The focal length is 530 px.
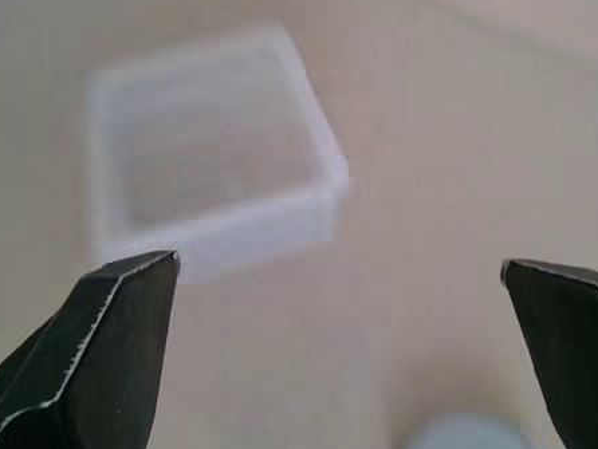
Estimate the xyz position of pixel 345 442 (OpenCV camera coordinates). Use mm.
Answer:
(18, 82, 198)

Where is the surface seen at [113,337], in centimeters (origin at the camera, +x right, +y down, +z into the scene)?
(-2.5, 1.5, 7.1)

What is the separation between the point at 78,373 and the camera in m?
0.062

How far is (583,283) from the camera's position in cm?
7.8

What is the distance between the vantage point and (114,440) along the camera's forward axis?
0.230ft

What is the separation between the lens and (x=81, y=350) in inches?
2.51

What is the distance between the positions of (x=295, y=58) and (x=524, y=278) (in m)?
0.237

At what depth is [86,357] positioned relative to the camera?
0.064 m

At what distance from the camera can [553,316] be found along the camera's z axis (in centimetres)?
8.7

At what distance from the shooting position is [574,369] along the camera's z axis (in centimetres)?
8.0

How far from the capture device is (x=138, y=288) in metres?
0.081

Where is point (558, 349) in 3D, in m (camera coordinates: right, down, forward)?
(0.042, 0.020, 0.085)

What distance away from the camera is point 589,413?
7.7 cm
